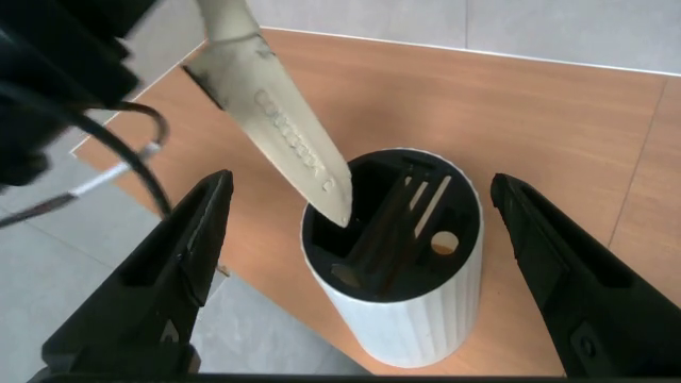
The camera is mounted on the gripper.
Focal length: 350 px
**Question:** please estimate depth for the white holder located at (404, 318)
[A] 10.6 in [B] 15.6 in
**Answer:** [A] 10.6 in

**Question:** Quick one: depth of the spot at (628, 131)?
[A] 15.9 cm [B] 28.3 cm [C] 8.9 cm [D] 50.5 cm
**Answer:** [D] 50.5 cm

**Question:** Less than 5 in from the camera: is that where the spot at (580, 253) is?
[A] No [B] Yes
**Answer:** [B] Yes

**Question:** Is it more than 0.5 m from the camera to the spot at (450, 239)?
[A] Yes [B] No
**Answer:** [B] No

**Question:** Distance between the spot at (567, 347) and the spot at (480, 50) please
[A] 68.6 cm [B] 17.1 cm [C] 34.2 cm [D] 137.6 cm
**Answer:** [A] 68.6 cm

